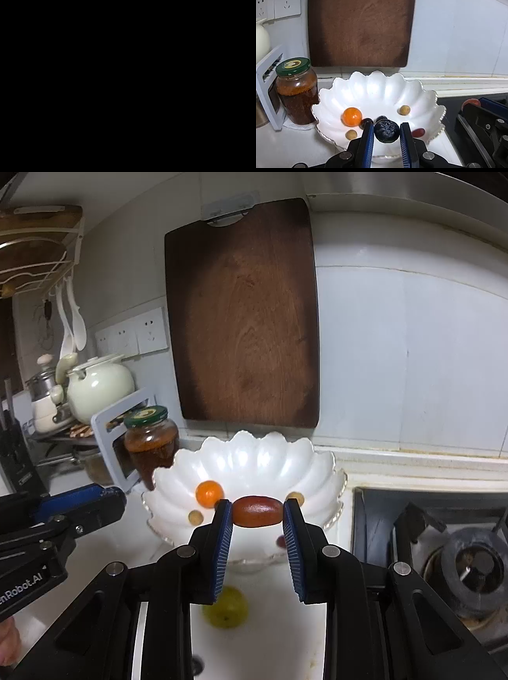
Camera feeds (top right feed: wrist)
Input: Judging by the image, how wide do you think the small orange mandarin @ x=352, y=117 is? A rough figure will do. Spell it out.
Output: Forty-three millimetres.
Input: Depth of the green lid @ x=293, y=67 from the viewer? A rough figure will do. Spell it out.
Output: Two hundred seventy-one millimetres.
